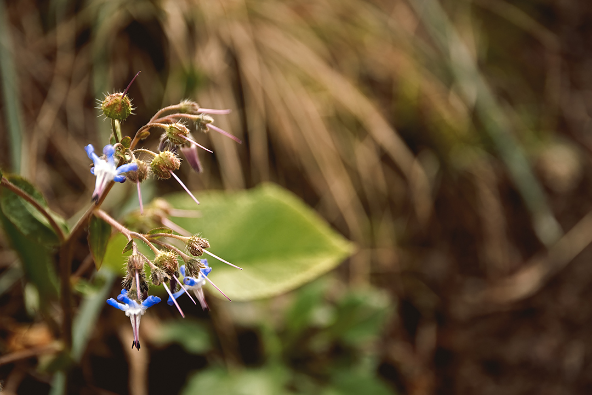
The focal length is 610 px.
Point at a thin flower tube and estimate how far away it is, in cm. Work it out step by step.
Position in the image: (133, 311)
Edge pixels: (125, 289), (139, 349)
Size in pixels = sqrt((139 - 125)^2 + (349 - 289)^2) = 62 px
Actual size: about 1.4 cm
Depth = focal length * actual size / size in pixels = 610 * 1.4 / 62 = 13.8 cm
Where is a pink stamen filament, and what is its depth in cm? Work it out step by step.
Position in the image: (221, 259)
Edge pixels: (204, 250), (242, 269)
Size in pixels = sqrt((242 - 204)^2 + (269 - 250)^2) = 42 px
Actual size: about 1.1 cm
Depth = focal length * actual size / size in pixels = 610 * 1.1 / 42 = 16.0 cm
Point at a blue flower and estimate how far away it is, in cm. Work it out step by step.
Position in the image: (106, 169)
Edge pixels: (98, 199), (104, 146)
Size in pixels = sqrt((104 - 98)^2 + (199 - 146)^2) = 53 px
Actual size: about 1.2 cm
Depth = focal length * actual size / size in pixels = 610 * 1.2 / 53 = 13.8 cm
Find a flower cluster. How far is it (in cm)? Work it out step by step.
Position in the image: (163, 169)
Edge pixels: (137, 74), (139, 347)
Size in pixels = sqrt((139 - 137)^2 + (347 - 74)^2) = 273 px
Actual size: about 7.0 cm
Depth = focal length * actual size / size in pixels = 610 * 7.0 / 273 = 15.6 cm
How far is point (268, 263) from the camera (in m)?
0.217
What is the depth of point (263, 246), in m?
0.219
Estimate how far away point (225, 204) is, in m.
0.219
